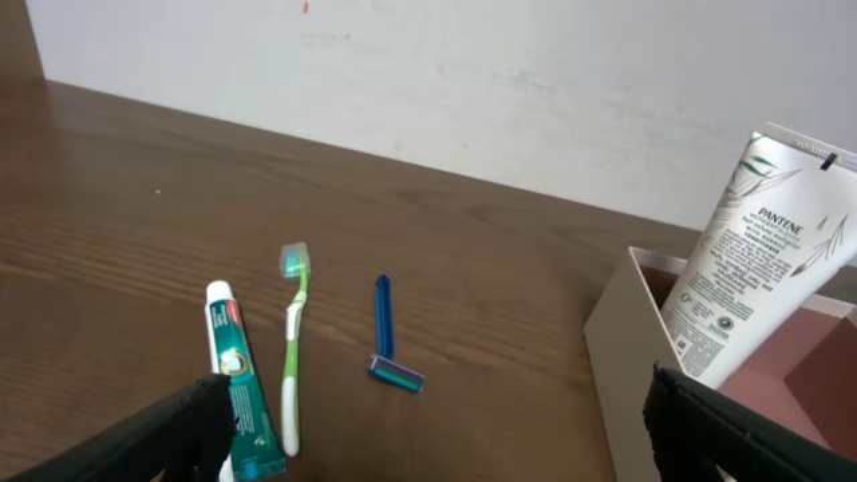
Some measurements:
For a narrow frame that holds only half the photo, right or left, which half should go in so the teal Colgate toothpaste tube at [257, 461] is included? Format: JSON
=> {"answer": "left"}
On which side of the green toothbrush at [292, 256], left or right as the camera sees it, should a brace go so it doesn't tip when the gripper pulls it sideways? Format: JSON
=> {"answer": "right"}
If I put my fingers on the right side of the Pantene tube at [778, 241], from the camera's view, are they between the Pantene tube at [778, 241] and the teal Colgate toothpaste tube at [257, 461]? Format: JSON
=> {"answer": "no"}
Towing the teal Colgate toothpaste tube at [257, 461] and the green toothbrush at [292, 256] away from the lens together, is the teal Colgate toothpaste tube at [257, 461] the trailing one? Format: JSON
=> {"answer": "yes"}
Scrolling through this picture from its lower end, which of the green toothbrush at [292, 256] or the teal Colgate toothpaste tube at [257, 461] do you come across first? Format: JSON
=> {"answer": "the teal Colgate toothpaste tube"}
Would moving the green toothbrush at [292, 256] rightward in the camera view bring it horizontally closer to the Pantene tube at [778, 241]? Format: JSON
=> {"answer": "yes"}
